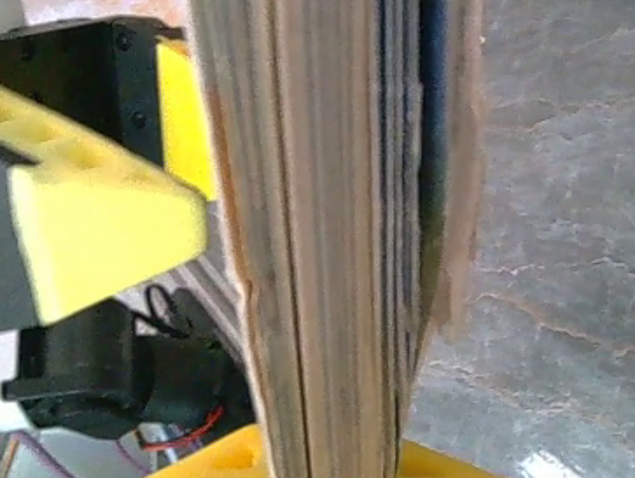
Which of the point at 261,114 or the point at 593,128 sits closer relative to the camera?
the point at 261,114

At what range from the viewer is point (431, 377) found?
37.4 centimetres

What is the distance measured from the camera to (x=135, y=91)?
21.2 cm

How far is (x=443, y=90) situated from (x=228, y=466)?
52 millimetres

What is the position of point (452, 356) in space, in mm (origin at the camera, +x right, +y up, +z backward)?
(72, -62, -365)

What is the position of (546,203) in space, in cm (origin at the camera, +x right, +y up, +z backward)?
(11.5, 1.8, -33.8)

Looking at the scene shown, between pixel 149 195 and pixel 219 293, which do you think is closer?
pixel 149 195

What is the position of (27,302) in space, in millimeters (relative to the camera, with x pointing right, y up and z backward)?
(-65, -14, -157)

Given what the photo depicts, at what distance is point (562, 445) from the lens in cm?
30.7

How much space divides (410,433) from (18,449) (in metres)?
0.597

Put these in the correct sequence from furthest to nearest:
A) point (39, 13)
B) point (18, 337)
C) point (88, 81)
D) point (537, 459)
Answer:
point (39, 13)
point (18, 337)
point (537, 459)
point (88, 81)

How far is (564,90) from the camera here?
343mm

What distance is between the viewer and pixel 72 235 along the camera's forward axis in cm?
15.0

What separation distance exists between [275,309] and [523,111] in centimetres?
33.9

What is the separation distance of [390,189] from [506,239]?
0.314 m

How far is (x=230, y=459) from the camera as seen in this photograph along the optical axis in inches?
3.26

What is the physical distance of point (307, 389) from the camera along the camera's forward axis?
0.053 m

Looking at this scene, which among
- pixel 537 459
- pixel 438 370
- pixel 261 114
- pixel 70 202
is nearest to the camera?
pixel 261 114

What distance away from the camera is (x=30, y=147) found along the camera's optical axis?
0.149 metres

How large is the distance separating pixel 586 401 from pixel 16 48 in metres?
0.264

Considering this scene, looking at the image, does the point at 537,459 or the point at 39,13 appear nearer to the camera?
the point at 537,459

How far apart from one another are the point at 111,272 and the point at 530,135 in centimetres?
26.1

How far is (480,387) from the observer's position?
348 millimetres
